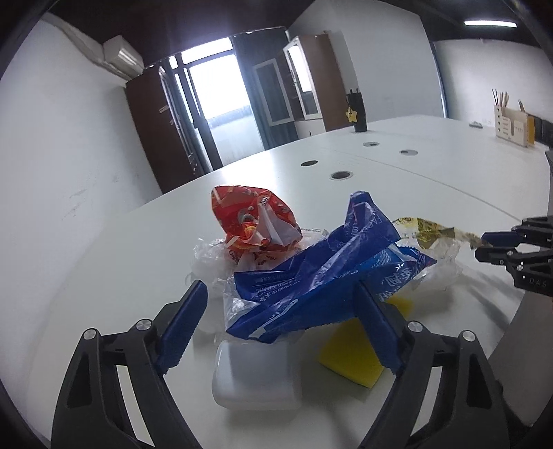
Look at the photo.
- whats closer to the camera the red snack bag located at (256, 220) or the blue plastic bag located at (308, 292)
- The blue plastic bag
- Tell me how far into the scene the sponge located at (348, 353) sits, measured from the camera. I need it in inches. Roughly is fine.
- 6 in
